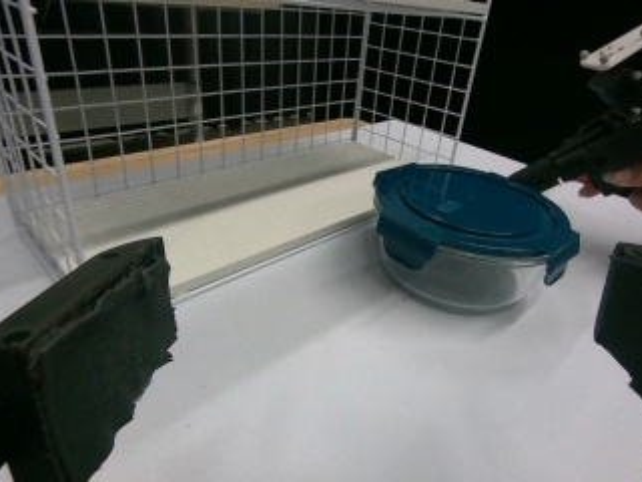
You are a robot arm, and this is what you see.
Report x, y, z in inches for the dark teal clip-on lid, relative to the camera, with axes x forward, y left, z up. (13.7, -3.6, 1.0)
